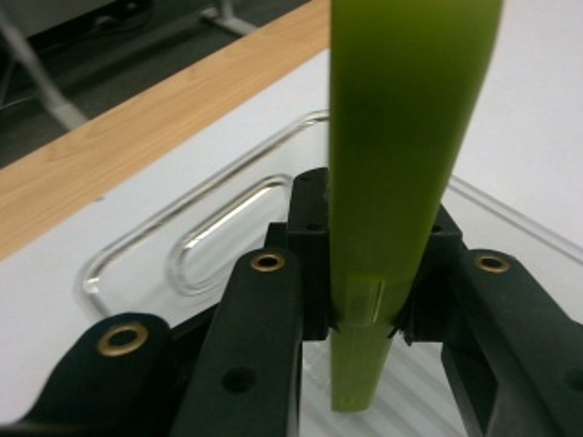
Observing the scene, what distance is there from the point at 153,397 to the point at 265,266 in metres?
0.030

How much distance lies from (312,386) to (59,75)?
1785 millimetres

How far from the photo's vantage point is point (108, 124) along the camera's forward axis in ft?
1.017

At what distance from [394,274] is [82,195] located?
0.246 meters

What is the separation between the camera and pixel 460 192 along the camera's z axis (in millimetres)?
209

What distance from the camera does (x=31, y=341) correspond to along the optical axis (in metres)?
0.183

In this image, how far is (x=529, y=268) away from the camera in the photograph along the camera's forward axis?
0.176 m

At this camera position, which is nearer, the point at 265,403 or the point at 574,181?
the point at 265,403

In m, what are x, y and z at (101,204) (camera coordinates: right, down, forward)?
(-0.106, -0.008, 0.231)

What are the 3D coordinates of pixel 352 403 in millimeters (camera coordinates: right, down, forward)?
(20, 61, 129)

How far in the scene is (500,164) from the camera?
0.718 feet

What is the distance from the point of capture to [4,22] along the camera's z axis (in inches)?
48.23

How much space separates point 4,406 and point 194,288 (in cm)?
8.3

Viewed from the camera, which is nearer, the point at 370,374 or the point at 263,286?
the point at 263,286

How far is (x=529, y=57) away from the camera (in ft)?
0.927

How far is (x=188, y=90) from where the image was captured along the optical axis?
0.328m

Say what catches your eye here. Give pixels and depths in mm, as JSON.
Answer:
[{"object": "tray", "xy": [215, 226], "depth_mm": 212}, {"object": "phone", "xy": [398, 164], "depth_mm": 54}]

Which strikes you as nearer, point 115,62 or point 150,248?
point 150,248
